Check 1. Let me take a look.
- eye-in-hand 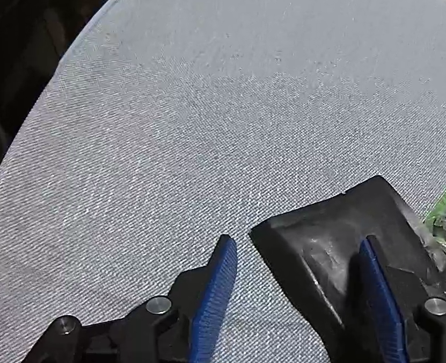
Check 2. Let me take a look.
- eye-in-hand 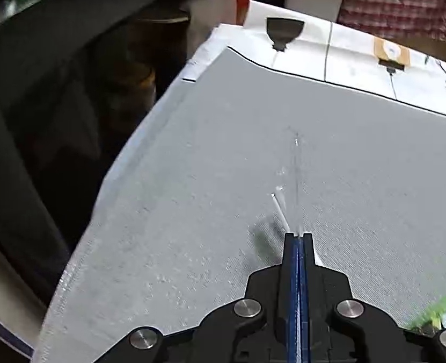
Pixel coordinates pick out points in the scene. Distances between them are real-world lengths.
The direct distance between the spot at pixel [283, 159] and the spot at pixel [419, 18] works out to 105 centimeters.
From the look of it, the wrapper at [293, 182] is 26 centimeters from the camera.
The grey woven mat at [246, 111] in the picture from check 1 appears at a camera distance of 16 centimeters.
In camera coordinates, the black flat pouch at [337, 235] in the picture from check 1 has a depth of 13 centimeters.
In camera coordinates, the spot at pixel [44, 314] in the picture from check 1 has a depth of 11 centimeters.
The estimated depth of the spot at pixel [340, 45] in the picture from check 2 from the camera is 41 centimeters.
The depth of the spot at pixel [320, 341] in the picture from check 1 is 11 centimeters.
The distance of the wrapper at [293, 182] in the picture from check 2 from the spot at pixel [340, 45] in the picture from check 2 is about 27 centimeters.
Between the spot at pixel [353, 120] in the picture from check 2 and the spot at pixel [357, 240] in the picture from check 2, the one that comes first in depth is the spot at pixel [357, 240] in the picture from check 2.
